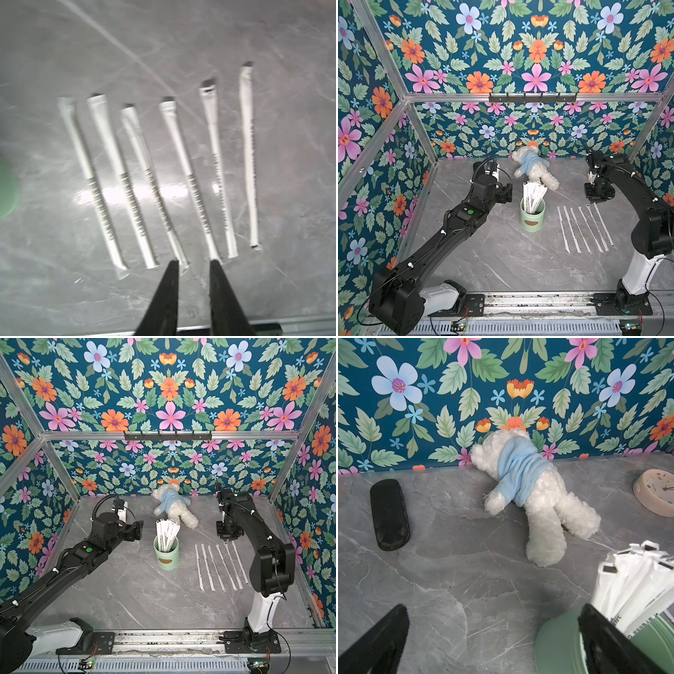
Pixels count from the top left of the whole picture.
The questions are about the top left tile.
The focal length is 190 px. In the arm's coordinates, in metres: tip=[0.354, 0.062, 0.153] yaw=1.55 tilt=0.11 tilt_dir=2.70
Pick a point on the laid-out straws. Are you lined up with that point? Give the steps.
Laid-out straws: at (126, 189)
Going straight down, the gripper lands at: (184, 164)
Offset right in the image ~ -0.072 m
Offset up in the image ~ -0.030 m
Image right, in the arm's axes = (cos(yaw), sin(yaw)) = (cos(1.55), sin(1.55)) = (0.021, 1.000)
Image up, in the arm's axes = (-sin(yaw), cos(yaw)) = (-1.000, 0.021)
Move = offset right * image right + offset up * image up = -0.072 * (0.021, 1.000) + (-0.030) * (-1.000, 0.021) = (0.028, -0.073) m
Target = tip + move = (0.354, 0.062) + (0.028, -0.073) = (0.382, -0.011) m
Length of the move = sqrt(0.028**2 + (-0.073)**2) = 0.078 m
Lined up (within 0.02 m)? 0.078 >= 0.02, so no
